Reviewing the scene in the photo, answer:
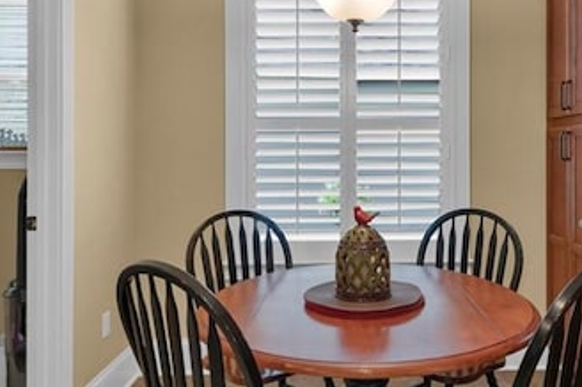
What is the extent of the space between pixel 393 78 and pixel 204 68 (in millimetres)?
1054

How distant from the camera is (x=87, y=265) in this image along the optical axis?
9.18ft

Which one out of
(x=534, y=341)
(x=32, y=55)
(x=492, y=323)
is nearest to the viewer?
(x=534, y=341)

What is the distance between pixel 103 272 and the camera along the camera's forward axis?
9.76 feet

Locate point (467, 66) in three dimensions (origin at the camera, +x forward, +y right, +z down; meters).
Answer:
(3.12, 0.99, -0.71)

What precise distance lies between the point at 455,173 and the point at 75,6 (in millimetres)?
2070

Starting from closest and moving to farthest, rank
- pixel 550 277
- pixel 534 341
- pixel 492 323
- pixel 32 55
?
pixel 534 341
pixel 492 323
pixel 32 55
pixel 550 277

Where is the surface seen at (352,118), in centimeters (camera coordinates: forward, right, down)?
(321, 35, -42)

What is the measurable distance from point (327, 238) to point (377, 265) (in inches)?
58.1

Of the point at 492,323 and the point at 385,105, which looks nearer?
the point at 492,323

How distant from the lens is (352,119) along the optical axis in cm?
321

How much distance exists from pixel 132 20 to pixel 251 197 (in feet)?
3.86

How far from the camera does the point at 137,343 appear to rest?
57.6 inches

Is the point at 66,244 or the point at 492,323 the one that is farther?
the point at 66,244

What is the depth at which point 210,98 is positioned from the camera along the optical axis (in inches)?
130

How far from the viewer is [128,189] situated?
3.27 metres

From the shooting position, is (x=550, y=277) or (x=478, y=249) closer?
(x=478, y=249)

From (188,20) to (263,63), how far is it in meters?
0.48

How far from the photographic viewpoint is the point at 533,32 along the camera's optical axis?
3.09 metres

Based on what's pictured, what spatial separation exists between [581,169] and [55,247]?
92.2 inches

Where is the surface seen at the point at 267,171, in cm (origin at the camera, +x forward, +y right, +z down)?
(329, -12, -13)

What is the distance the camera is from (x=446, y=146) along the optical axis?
318cm

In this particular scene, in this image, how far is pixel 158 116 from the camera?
10.9 feet
